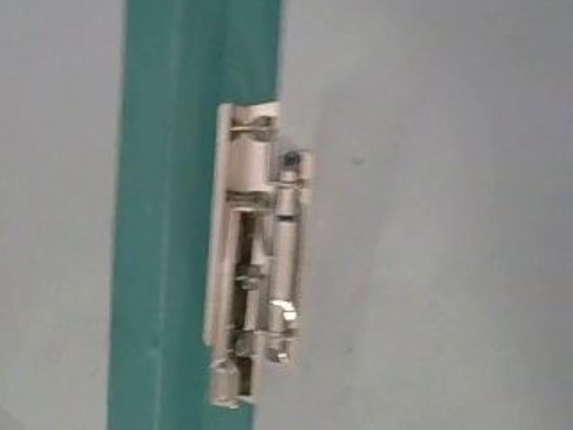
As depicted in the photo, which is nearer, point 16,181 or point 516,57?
point 516,57

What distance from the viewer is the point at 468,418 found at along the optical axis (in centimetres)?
21.6

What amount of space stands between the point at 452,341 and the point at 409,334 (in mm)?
13

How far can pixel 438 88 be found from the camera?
216 millimetres

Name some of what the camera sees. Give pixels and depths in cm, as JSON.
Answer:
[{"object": "metal clip", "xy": [257, 250], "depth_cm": 23.2}]

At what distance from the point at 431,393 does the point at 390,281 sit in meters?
0.037

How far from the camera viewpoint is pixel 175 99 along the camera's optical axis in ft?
0.785

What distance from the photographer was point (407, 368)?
8.67 inches

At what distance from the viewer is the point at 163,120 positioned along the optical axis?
24.1 cm

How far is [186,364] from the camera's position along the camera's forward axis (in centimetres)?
24.0

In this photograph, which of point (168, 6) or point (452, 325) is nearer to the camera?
point (452, 325)

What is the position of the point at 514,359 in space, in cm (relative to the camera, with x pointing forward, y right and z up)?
(21.2, 6.7, -4.3)

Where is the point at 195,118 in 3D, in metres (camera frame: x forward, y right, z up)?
(0.238, -0.031, 0.032)

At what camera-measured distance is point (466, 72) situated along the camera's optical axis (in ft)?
0.703

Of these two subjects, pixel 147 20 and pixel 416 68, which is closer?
pixel 416 68

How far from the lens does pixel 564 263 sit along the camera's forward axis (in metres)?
0.208

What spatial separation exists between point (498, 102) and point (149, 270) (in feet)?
0.412
